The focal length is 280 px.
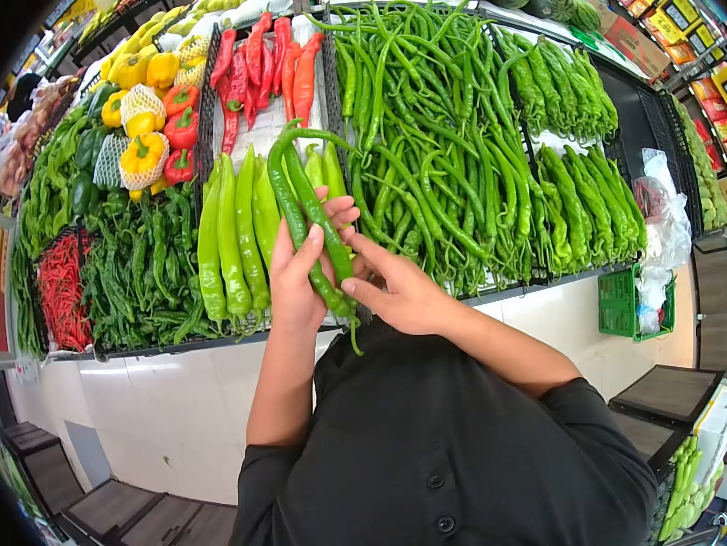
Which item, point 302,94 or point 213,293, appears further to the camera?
point 302,94

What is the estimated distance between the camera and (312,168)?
1.464ft

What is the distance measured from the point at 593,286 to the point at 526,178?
1.678 meters

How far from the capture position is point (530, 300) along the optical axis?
57.27 inches

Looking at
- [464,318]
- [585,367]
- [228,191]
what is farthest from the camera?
[585,367]

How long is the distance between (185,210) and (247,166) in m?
0.140

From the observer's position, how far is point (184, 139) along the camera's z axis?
1.441ft

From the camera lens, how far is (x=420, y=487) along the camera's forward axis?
5.88 inches

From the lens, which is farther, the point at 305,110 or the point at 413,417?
the point at 305,110

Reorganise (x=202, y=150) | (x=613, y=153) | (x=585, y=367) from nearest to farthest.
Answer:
1. (x=202, y=150)
2. (x=613, y=153)
3. (x=585, y=367)

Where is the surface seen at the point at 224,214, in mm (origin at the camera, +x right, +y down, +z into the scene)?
(-213, -90, 384)

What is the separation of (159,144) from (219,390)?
1385mm

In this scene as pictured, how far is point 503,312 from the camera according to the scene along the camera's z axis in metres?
1.437

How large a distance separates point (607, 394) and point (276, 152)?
2.674 metres

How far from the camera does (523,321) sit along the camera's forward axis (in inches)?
57.82

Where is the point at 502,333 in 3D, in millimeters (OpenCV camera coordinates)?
(152, 66, 275)

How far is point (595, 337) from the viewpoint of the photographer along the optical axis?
1.446 meters

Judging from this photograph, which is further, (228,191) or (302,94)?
(302,94)

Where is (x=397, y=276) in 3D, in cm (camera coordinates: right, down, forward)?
(3.4, 0.3, 27.8)

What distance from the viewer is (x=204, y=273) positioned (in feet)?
1.293

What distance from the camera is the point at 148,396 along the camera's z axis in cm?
132.5

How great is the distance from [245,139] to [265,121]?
0.058m

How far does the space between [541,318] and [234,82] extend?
1.864 meters
